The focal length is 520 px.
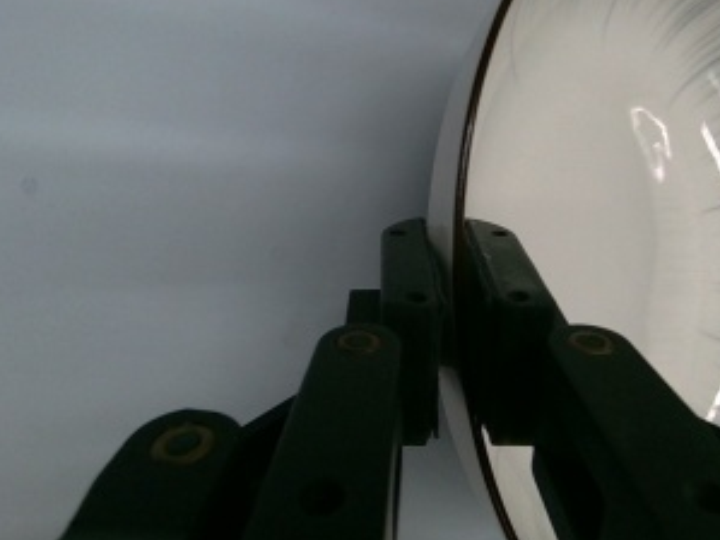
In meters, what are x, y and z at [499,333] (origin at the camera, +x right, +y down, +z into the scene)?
(0.021, 0.010, 0.077)

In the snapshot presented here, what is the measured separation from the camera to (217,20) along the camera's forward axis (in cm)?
12.9

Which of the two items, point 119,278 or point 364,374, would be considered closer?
point 364,374

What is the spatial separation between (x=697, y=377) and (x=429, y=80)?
134 millimetres

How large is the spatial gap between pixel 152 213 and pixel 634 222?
146 mm

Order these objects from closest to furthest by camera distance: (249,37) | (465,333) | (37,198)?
(465,333) → (37,198) → (249,37)

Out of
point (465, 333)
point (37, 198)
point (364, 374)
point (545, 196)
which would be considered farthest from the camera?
point (545, 196)

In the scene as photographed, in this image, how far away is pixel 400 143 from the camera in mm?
145

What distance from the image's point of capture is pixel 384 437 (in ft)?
0.187

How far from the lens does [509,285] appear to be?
82 millimetres

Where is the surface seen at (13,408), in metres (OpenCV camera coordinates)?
(-0.065, 0.026, 0.104)

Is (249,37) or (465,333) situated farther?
(249,37)

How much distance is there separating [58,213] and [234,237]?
3.5 centimetres

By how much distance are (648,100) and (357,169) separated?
0.339ft

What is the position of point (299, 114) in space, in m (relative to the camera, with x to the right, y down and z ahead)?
(-0.015, -0.040, 0.135)

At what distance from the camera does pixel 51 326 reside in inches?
4.27

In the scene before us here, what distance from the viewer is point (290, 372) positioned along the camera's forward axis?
12.6 centimetres

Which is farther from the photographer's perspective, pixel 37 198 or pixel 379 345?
pixel 37 198

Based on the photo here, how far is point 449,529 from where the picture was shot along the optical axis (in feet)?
0.457

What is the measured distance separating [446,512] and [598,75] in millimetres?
136

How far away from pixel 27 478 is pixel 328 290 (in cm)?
7.0

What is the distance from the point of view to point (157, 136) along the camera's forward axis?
0.397 ft

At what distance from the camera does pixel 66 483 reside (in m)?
0.106
